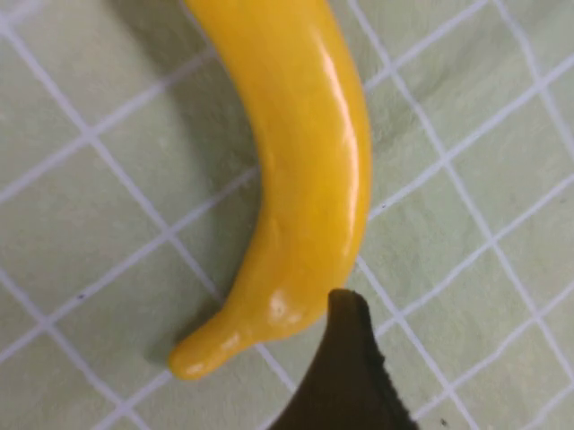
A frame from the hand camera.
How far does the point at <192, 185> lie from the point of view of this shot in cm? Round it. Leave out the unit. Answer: 17
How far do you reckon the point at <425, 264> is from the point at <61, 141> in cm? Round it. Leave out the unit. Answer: 13
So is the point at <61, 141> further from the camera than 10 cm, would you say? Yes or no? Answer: yes
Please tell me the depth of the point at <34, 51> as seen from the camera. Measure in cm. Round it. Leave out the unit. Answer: 16
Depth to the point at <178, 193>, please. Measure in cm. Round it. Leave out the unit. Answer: 17
